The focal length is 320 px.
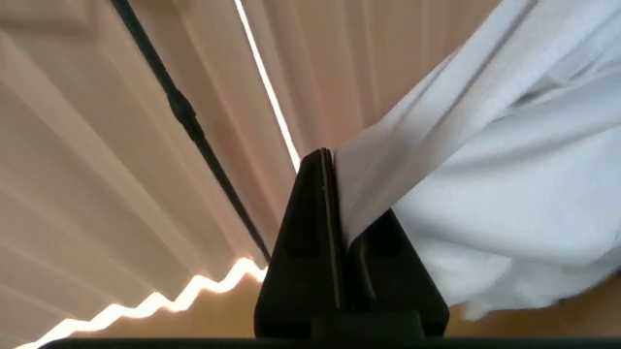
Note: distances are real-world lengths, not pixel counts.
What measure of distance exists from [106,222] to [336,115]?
30.40 inches

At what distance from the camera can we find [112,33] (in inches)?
24.73

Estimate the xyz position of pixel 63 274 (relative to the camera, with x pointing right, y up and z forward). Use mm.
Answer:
(-852, -347, 1101)

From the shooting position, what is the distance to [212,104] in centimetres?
80.2

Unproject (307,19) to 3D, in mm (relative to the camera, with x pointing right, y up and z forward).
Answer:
(-3, 353, 720)

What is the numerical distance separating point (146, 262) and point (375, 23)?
3.589 ft

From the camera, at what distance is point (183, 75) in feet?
2.37

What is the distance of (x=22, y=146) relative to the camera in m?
0.74

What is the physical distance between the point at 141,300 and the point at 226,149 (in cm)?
86.4

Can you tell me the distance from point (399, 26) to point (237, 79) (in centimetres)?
41.7

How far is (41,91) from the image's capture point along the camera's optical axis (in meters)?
0.67

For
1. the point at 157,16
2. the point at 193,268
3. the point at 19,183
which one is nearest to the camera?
the point at 157,16

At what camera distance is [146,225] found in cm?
103.0

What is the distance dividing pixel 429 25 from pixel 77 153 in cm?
94.0

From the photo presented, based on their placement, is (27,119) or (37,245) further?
(37,245)

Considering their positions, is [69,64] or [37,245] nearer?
[69,64]

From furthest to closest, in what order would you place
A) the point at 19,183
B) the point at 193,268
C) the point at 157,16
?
the point at 193,268 > the point at 19,183 > the point at 157,16

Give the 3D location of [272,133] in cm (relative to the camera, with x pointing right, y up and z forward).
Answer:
(-9.8, 11.4, 86.4)

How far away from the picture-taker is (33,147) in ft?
2.46

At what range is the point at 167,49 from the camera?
672 mm

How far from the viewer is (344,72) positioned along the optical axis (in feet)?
2.70

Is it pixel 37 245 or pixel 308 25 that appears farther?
pixel 37 245

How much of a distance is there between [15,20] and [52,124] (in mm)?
231
